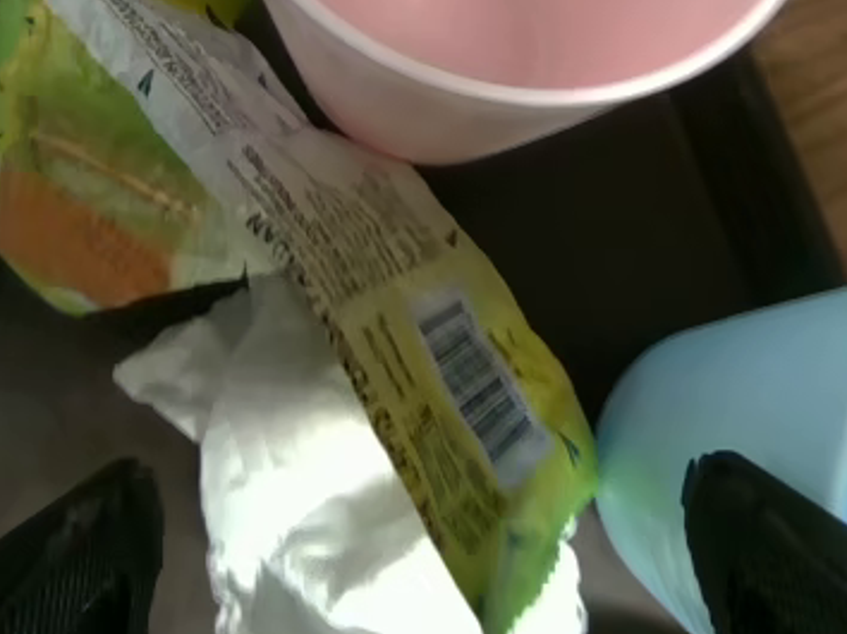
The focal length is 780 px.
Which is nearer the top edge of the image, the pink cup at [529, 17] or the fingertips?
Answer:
The pink cup at [529, 17]
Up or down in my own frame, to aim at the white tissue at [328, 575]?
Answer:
Down
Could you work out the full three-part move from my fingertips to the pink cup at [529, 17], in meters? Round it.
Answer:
0.02 m right / 0.04 m up / 0.09 m forward
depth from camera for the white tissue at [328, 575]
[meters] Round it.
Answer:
0.13 m
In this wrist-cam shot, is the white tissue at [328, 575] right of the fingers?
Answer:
Nope
